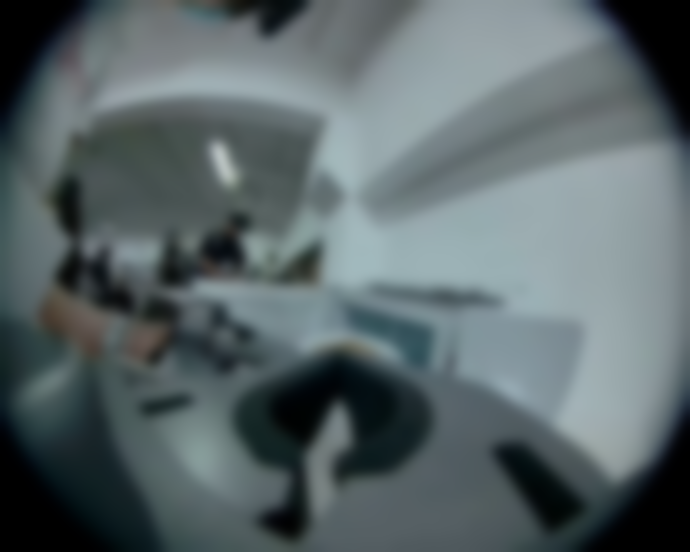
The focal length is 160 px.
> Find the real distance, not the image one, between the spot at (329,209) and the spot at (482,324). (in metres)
Measured in 3D, the distance from the spot at (329,209) to the spot at (482,324) is 1.063 meters.
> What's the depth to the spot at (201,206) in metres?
The camera depth at the spot at (201,206) is 3.569 meters.
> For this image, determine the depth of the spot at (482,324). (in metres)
The distance from the camera to the spot at (482,324) comes out to 0.106 meters.
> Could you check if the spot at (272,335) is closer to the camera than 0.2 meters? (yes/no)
No.
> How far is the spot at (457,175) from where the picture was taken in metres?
The spot at (457,175) appears at a camera distance of 0.452 meters.
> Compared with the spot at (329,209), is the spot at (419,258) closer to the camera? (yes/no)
Yes.
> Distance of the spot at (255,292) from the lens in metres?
The depth of the spot at (255,292) is 0.356 meters.
